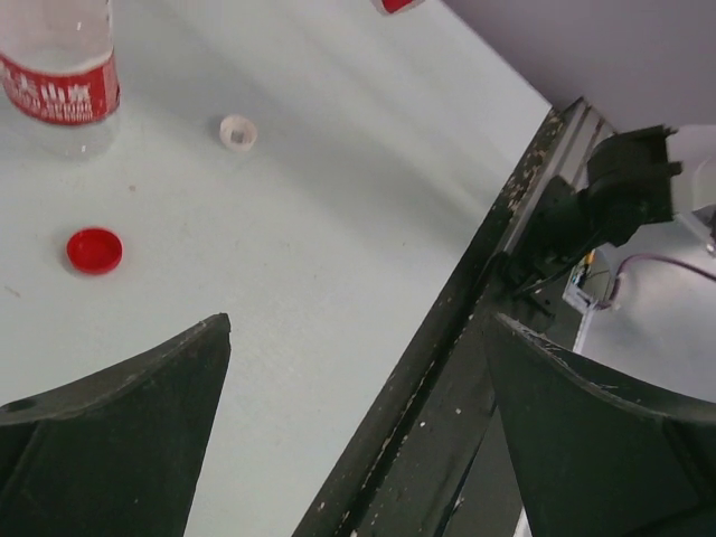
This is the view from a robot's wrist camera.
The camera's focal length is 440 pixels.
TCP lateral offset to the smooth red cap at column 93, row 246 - Left by 17.9 centimeters
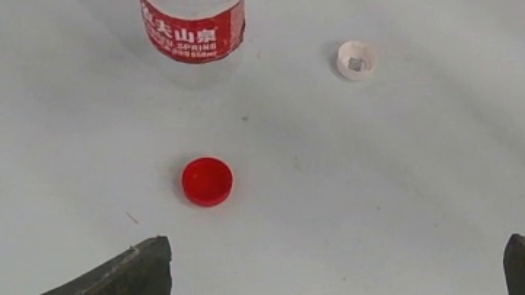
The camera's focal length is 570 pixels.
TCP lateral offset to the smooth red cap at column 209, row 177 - Left by 8.7 centimeters
